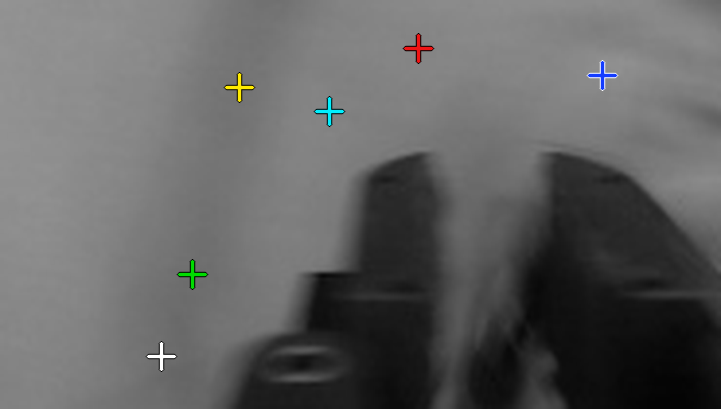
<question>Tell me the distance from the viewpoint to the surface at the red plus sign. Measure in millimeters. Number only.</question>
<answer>188</answer>
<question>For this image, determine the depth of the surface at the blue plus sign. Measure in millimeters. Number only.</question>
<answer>184</answer>
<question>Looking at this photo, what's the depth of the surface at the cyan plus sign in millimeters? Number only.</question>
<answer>184</answer>
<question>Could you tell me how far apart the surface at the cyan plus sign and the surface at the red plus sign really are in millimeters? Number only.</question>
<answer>25</answer>
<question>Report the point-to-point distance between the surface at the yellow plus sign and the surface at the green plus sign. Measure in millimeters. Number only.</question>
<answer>42</answer>
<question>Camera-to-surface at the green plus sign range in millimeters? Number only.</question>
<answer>171</answer>
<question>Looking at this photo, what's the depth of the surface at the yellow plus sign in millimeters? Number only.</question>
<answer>184</answer>
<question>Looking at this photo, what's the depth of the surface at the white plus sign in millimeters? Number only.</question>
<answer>165</answer>
